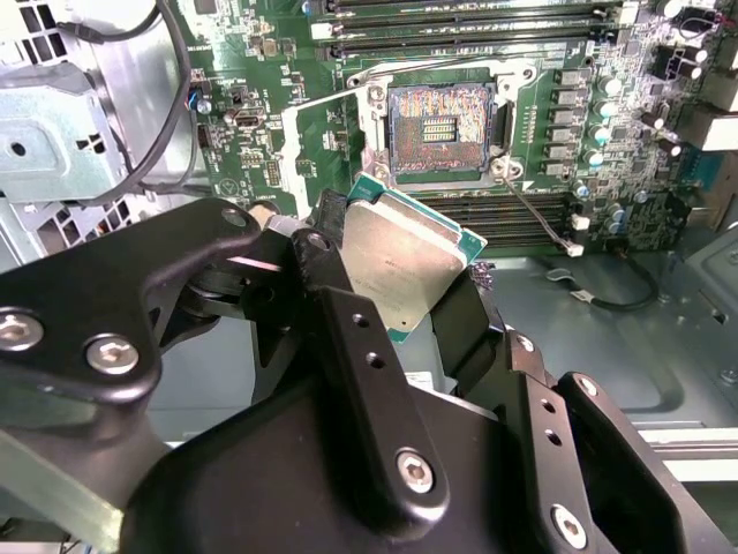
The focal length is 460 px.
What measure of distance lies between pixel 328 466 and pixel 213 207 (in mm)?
66

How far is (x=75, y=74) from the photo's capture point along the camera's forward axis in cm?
19.0

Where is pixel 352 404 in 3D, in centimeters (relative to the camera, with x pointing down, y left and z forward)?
(2.0, 0.2, 7.0)

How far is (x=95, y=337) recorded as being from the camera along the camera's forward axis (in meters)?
0.064

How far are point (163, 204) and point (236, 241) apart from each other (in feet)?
0.804

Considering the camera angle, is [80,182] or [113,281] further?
[80,182]

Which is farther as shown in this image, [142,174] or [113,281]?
[142,174]

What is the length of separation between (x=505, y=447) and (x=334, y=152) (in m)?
0.222

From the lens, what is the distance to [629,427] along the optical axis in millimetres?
101

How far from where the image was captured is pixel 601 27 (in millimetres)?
233

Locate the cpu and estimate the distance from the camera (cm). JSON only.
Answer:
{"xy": [399, 254], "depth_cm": 14.4}

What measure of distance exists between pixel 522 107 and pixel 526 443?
0.224 meters

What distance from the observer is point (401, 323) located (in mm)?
160

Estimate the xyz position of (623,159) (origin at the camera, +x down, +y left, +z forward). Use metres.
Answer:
(-0.069, -0.155, 0.274)

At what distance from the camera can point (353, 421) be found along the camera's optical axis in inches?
2.69

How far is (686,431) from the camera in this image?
0.626ft

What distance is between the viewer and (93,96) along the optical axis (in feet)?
0.623

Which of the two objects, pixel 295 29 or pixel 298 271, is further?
pixel 295 29
